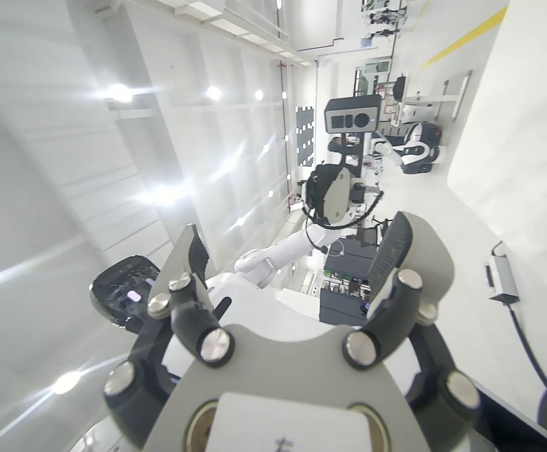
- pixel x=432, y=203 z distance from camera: 96.4 in
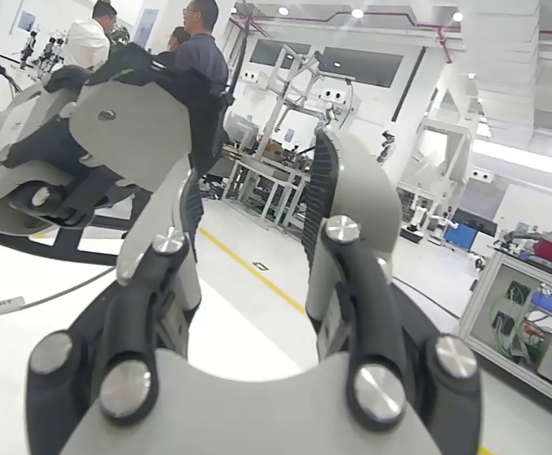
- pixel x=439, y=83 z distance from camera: 235.9 in
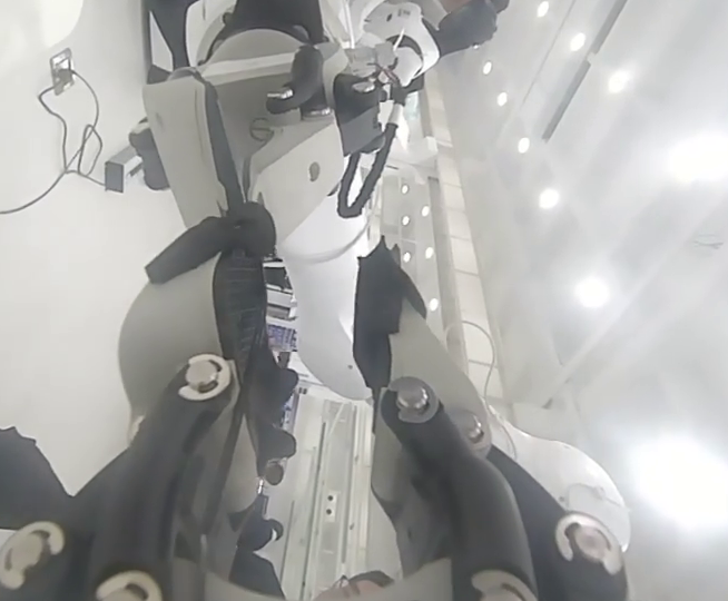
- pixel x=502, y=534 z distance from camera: 2.8 in
